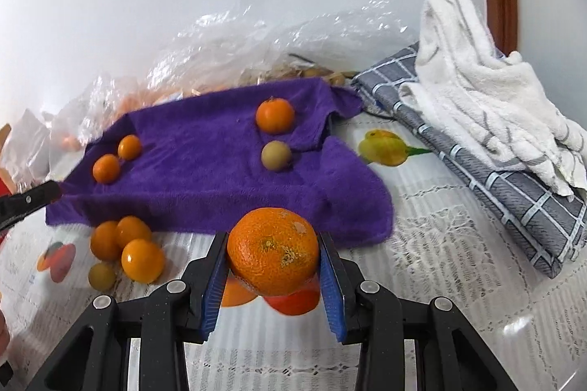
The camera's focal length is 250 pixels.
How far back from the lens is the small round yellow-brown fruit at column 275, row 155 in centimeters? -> 22.1
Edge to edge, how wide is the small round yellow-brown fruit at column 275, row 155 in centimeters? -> 2.7
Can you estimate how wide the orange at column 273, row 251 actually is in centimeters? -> 3.9
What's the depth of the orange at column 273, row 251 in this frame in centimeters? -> 9.6
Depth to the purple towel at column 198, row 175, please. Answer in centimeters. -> 25.0
